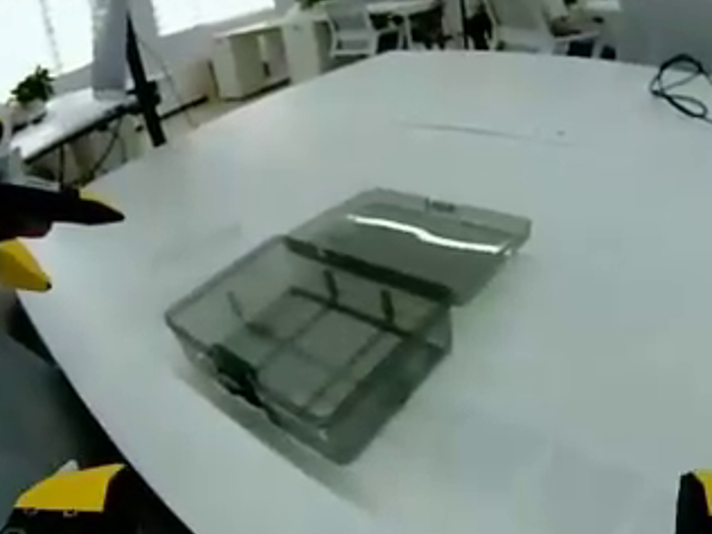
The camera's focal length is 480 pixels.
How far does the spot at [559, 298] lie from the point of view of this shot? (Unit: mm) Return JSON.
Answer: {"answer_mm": 323}
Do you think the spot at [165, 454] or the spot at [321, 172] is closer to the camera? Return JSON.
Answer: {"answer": "spot at [165, 454]"}
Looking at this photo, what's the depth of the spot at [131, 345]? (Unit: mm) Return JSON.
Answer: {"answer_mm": 372}
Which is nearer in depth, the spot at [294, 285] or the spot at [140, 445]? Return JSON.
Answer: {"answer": "spot at [140, 445]"}
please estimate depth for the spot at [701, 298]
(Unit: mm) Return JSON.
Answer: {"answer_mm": 285}
